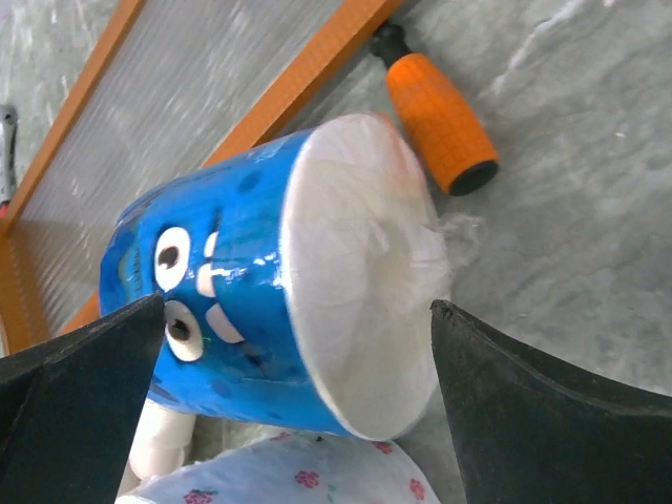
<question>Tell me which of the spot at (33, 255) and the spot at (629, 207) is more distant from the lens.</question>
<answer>the spot at (33, 255)</answer>
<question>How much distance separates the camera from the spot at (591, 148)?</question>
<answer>around 176 mm</answer>
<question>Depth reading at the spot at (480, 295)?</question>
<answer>around 199 mm</answer>
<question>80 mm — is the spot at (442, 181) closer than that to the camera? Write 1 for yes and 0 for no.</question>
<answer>0</answer>
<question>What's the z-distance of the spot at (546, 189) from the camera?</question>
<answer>around 185 mm</answer>
